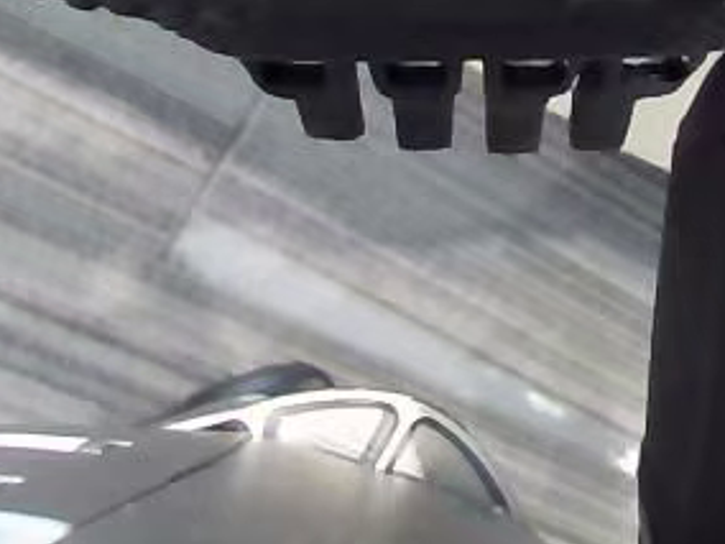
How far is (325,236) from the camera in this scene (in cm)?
56.3

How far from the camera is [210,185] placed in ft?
1.797

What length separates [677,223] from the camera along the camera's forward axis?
0.217 ft

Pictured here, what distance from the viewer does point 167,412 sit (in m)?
0.561

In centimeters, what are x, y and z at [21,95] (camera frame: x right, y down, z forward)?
(-22.1, -11.7, 52.6)

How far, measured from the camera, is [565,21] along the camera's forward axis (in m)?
0.071

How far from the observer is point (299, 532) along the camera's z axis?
7.1cm

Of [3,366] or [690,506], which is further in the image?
[3,366]

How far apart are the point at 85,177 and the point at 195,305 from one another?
0.112 metres

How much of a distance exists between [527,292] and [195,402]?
0.255m

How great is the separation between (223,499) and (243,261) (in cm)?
48.4

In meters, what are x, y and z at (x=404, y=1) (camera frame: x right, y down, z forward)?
(0.004, -0.025, 0.068)

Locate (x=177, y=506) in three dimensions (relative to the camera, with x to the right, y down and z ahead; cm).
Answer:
(-1.6, 2.1, 7.4)

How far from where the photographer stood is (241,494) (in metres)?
0.079

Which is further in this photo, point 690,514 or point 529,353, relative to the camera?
point 529,353

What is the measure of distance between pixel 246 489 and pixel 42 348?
0.504 metres

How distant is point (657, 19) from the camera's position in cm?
6.8

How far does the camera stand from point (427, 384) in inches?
23.08

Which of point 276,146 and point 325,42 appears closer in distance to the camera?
point 325,42

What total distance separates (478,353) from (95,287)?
0.905 feet

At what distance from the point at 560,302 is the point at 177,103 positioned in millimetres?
322
